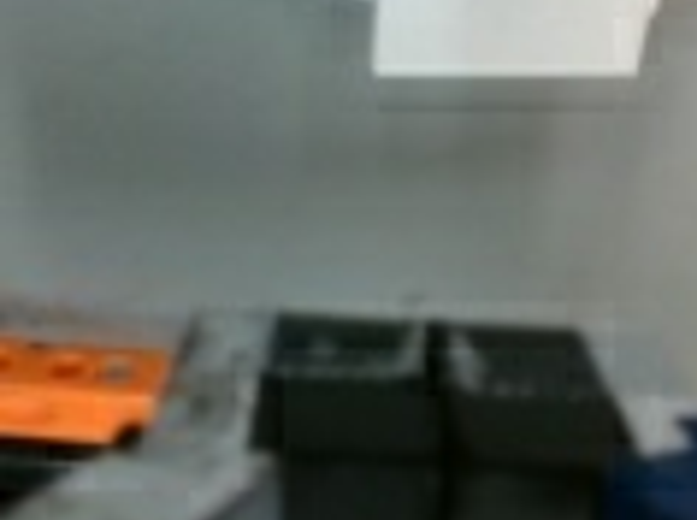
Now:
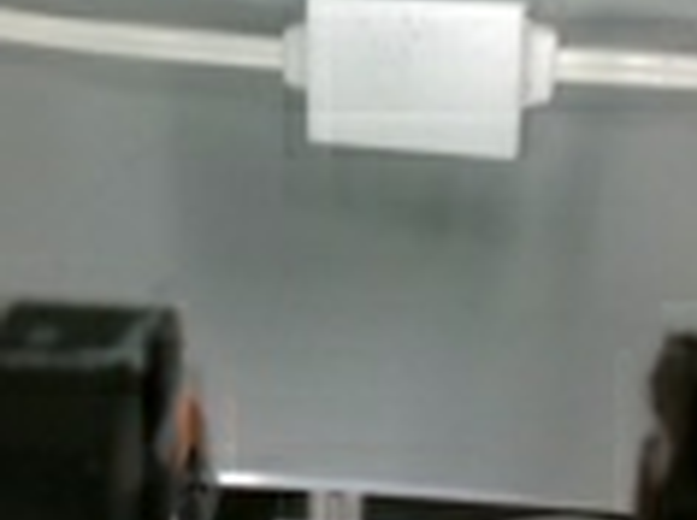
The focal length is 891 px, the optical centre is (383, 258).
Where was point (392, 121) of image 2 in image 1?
[467, 33]
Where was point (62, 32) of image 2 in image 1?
out of view
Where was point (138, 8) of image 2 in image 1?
out of view
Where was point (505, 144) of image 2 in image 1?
[608, 71]
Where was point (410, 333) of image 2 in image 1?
[446, 291]
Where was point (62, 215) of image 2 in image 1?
[20, 130]
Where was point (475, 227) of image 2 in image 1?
[538, 169]
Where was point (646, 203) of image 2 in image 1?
out of view
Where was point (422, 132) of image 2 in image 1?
[504, 51]
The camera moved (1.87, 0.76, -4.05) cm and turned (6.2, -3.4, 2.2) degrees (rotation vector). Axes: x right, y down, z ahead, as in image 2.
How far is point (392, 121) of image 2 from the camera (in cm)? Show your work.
Match in image 1: (467, 33)
Lens distortion: small
With the camera's turn undone = (467, 33) rotated by (-6.2, 3.4, -2.2) degrees = (512, 128)
Parallax in x = 512 - 392 = 120 px
Pixels from centre = 512 - 383 = 129 px
Depth = (focal length * move right - pixels from centre * move ahead) / parallax = (891 * 1.87 - 129 * (-4.05)) / 120 = (1666.17 - (-522.45)) / 120 = 2188.62 / 120 = 18.2 cm
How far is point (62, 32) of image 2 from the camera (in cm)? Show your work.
Match in image 1: out of view, so can't triangulate
Depth: about 19.7 cm
